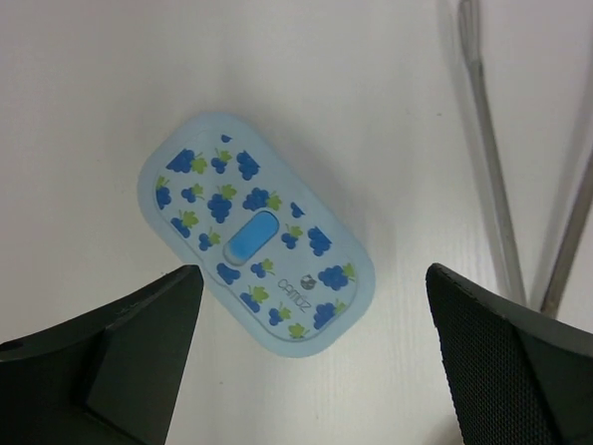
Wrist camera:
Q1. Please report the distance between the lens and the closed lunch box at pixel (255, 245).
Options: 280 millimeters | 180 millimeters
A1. 280 millimeters

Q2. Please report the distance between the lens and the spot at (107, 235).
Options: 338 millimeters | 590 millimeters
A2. 338 millimeters

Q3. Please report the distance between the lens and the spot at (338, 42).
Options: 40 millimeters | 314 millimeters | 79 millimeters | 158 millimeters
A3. 314 millimeters

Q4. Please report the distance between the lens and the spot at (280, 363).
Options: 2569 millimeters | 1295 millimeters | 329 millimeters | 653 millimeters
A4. 329 millimeters

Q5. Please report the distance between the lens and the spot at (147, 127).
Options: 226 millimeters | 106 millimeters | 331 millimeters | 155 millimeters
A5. 331 millimeters

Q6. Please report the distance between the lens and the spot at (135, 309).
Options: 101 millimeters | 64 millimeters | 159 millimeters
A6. 101 millimeters

